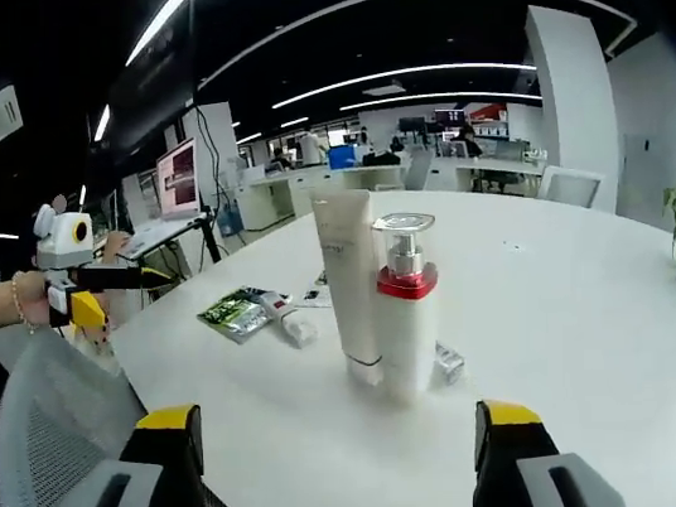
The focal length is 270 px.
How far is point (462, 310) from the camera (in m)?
0.337
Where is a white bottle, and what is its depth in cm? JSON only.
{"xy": [407, 276], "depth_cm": 17.4}
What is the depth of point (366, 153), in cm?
291.2
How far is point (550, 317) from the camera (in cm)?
28.0
